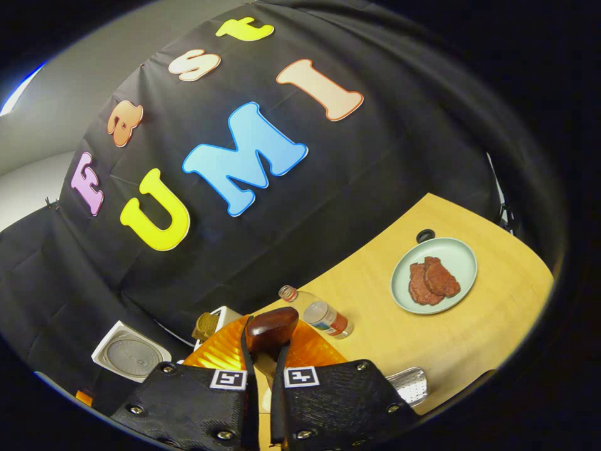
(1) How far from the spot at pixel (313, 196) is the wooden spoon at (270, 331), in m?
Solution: Roughly 0.577 m
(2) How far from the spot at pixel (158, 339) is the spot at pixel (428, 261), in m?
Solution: Roughly 1.249 m
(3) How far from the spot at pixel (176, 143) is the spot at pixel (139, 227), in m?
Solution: Roughly 0.415 m
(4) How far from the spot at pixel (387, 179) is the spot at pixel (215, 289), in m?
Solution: Roughly 0.798 m
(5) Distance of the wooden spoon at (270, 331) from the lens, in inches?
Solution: Roughly 3.4 in
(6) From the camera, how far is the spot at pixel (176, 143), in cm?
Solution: Roughly 55.1 cm
